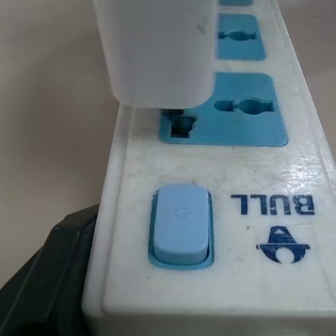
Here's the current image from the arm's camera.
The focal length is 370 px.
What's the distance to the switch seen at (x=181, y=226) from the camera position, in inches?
around 3.0 inches
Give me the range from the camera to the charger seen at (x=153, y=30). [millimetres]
around 69 millimetres
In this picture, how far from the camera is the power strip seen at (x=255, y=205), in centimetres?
around 8.2 centimetres
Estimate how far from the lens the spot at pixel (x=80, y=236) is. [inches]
around 3.1 inches
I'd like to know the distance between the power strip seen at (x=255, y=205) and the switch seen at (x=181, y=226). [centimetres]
around 1.9 centimetres
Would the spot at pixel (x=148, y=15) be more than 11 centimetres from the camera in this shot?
no
